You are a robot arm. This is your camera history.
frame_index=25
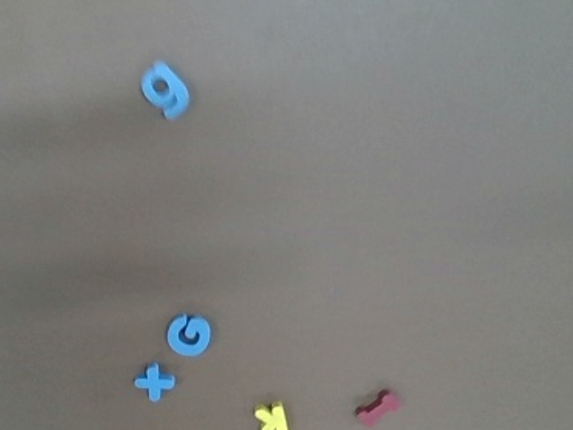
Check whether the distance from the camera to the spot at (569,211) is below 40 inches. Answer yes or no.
Yes
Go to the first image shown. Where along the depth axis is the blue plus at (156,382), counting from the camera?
17.5 inches
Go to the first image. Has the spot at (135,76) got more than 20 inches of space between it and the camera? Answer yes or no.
No
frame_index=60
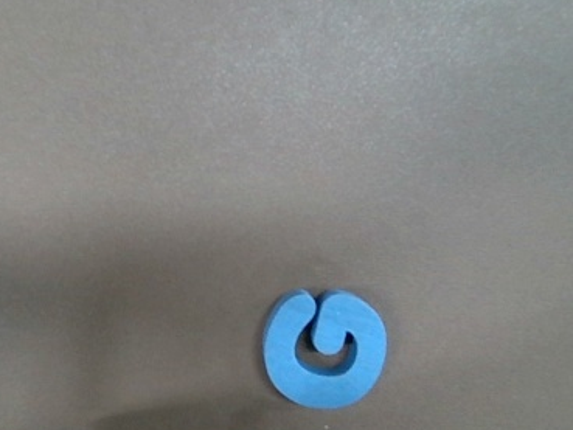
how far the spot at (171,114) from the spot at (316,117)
1.4 inches
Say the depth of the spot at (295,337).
6.2 inches
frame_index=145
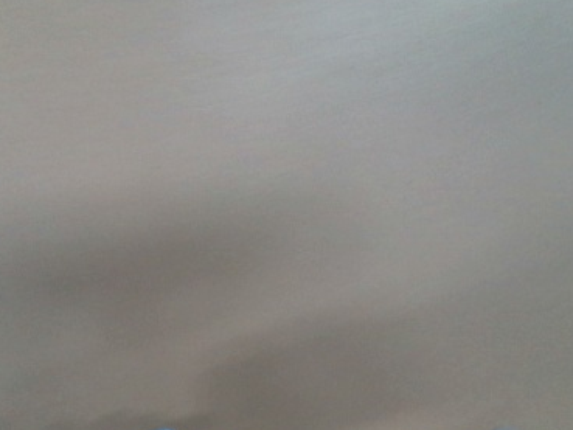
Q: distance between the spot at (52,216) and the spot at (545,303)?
6.2 inches
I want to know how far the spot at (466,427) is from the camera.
8.0 inches
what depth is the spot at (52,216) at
6.9 inches
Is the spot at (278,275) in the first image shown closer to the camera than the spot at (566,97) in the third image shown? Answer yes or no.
No
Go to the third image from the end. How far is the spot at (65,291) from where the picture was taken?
16.6 inches
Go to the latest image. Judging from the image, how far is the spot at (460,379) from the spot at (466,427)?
0.7 inches
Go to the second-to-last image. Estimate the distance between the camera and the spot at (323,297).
6.2 inches
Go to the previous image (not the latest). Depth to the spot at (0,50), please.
5.7 inches
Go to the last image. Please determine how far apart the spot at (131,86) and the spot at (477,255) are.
4.7 inches
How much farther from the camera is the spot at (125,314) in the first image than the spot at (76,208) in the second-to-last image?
11.1 inches
